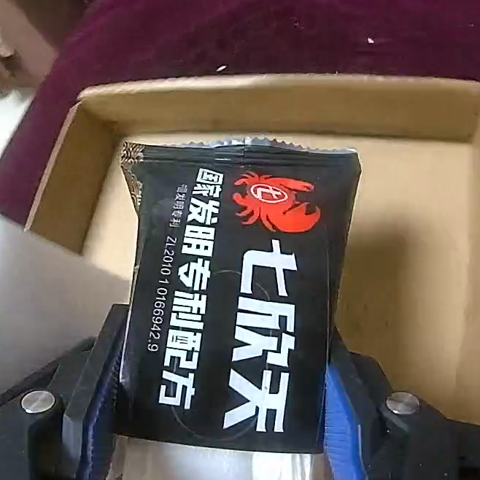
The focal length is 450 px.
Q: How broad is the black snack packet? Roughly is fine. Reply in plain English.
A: The real width of the black snack packet is roughly 2 inches.
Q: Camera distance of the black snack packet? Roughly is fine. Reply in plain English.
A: The black snack packet lies at roughly 4 inches from the camera.
